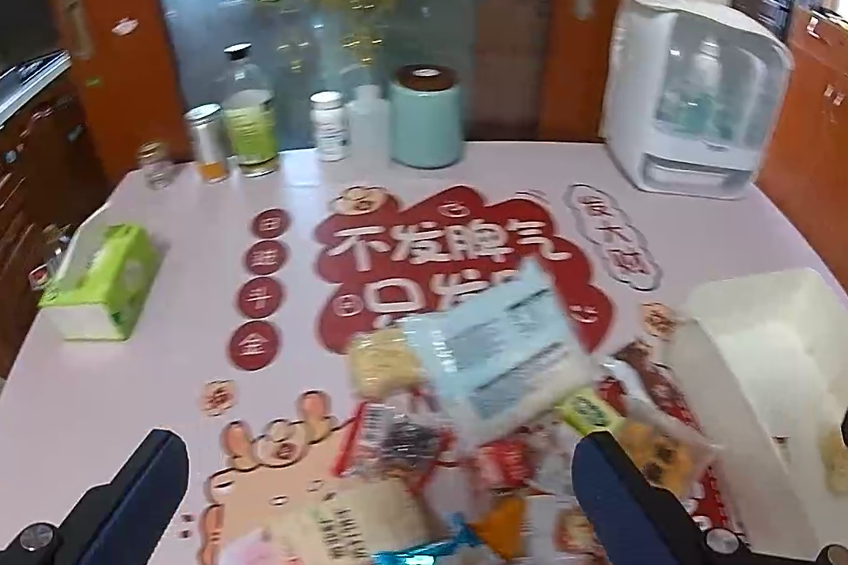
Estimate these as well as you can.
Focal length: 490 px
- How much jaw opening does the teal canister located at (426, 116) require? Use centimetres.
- It's about 10.2cm across.
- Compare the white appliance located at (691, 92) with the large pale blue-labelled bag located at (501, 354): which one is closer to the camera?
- The large pale blue-labelled bag is closer.
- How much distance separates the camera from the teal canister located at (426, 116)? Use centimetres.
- I'd estimate 63.4cm.
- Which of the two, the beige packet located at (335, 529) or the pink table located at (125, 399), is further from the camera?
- It's the pink table.
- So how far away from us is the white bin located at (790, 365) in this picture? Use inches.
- Around 15.9in.
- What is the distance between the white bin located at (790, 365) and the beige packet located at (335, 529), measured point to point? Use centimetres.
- It comes to 52.2cm.
